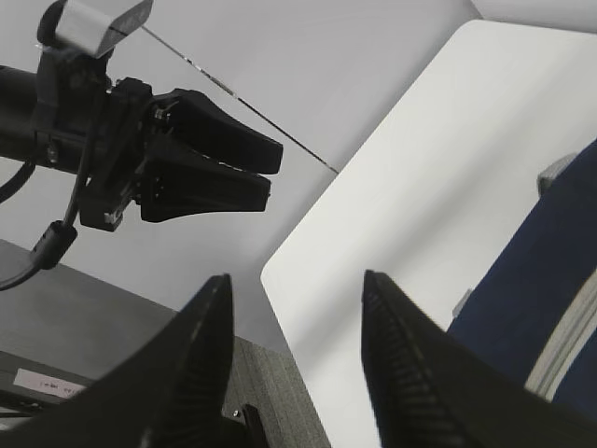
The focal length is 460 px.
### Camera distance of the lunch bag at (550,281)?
24.5 cm

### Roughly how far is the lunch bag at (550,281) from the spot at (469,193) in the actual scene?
39.5 cm

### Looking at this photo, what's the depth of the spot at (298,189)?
90.4 cm

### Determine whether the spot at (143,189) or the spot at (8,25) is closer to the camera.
The spot at (143,189)

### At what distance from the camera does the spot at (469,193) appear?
62.4 cm

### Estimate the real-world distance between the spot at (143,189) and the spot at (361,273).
47.4 cm

